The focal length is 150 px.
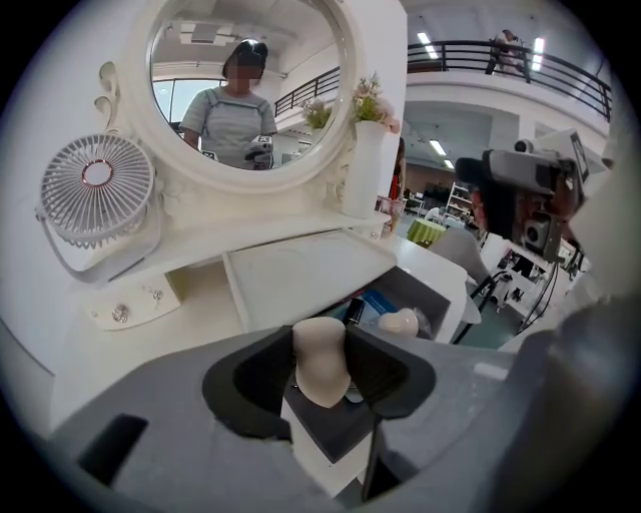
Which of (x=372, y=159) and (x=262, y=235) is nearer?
(x=262, y=235)

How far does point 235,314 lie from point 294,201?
0.288m

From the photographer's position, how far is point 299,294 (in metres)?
0.164

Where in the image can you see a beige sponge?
[321, 360]

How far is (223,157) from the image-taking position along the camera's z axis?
0.581 metres

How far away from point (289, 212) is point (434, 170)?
6.067 metres

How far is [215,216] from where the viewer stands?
26.8 centimetres

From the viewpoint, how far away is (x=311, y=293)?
168 millimetres

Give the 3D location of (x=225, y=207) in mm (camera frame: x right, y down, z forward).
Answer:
(-194, -90, 275)

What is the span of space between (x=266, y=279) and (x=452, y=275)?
1.590 ft

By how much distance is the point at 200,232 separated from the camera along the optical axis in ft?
0.738

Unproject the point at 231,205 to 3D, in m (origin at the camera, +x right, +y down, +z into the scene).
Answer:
(-0.184, -0.095, 0.281)

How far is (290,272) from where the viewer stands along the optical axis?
19.3 centimetres

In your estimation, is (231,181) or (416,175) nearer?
(231,181)

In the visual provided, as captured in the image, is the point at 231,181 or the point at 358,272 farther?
the point at 231,181

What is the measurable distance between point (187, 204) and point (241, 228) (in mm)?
118

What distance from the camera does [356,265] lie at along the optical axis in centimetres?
22.8

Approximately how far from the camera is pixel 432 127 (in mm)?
2486
